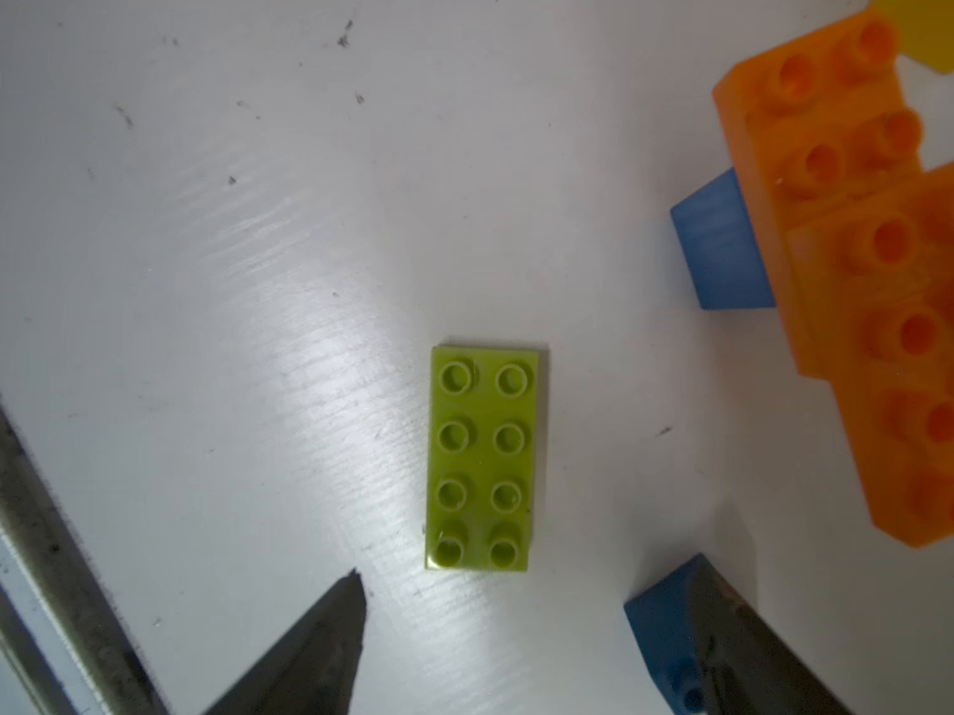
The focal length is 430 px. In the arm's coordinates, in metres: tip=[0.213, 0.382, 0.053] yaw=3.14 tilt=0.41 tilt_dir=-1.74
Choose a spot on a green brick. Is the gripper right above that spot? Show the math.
Green brick: pixel (484, 460)
Spot straight below the gripper: (513, 542)
Error right in the picture ≈ -0.008 m
Error up in the picture ≈ 0.022 m
Picture right, in the arm's axes = (cos(yaw), sin(yaw)) = (cos(3.14), sin(3.14)) = (-1.000, 0.002)
Picture up, in the arm's axes = (-sin(yaw), cos(yaw)) = (-0.002, -1.000)
Move = error right × picture right + error up × picture up = -0.008 × (-1.000, 0.002) + 0.022 × (-0.002, -1.000) = (0.008, -0.022) m
Target = tip + move = (0.213, 0.382) + (0.008, -0.022) = (0.221, 0.360) m
Length of the move = √(0.008² + (-0.022)²) = 0.023 m
Lined up (within 0.02 m)? 0.023 ≥ 0.02, so no
